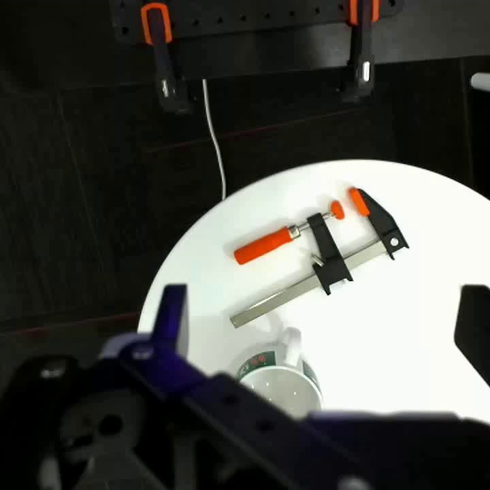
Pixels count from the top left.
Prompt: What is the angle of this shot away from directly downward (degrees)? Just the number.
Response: 16

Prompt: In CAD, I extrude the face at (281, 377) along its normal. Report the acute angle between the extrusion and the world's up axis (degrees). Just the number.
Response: 6

